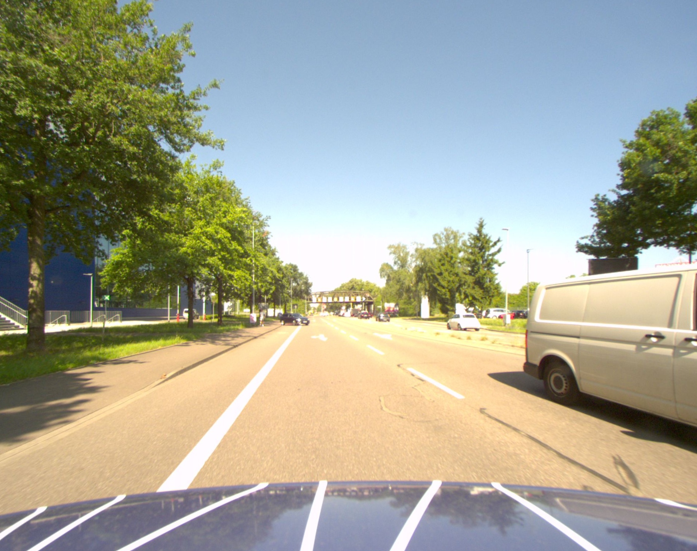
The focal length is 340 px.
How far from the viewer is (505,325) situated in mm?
6639

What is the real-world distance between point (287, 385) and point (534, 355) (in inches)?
191

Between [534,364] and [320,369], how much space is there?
5353 millimetres

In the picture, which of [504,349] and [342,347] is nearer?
[504,349]

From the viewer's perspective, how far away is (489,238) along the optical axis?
44.5 m

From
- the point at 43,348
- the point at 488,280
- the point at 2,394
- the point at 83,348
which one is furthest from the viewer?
the point at 488,280

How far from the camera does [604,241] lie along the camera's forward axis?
22.2m

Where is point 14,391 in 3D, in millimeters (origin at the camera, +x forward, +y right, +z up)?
(5980, -6646, -2272)

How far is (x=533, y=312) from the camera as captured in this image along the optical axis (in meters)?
5.91

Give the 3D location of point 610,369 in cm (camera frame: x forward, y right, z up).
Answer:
(429, 320, -118)

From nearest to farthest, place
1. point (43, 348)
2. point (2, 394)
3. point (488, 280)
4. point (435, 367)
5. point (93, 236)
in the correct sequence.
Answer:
point (2, 394), point (435, 367), point (43, 348), point (93, 236), point (488, 280)

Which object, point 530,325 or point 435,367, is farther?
point 435,367

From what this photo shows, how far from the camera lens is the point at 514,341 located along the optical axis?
6.25 meters

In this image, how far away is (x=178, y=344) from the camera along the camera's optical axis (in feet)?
46.2

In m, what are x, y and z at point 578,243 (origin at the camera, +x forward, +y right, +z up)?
(23.40, 14.72, 1.93)

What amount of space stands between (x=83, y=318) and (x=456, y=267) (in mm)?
49229

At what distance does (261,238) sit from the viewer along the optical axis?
3798 cm

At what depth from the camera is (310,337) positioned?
67.9ft

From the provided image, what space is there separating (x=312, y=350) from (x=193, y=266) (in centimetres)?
1326

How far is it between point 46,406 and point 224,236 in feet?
67.0

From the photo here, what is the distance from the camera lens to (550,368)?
526 centimetres

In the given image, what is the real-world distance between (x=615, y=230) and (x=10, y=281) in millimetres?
42182

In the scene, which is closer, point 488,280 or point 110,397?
point 110,397
